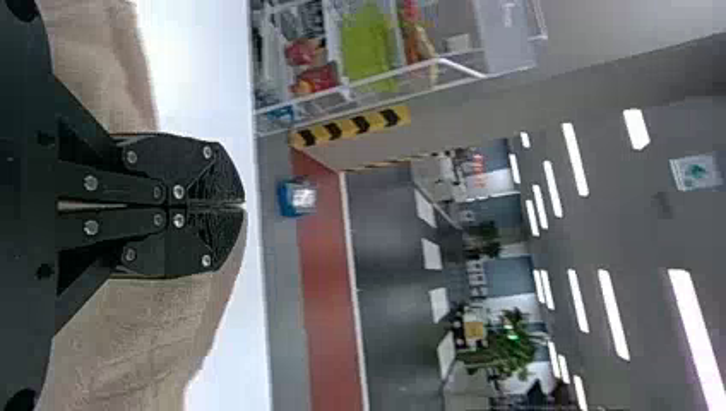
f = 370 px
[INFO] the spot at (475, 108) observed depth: 2.3 m
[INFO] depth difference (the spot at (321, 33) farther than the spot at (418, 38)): 1.1 m
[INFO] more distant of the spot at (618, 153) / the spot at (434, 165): the spot at (434, 165)
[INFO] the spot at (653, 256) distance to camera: 3.8 m
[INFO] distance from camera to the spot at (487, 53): 1.7 m
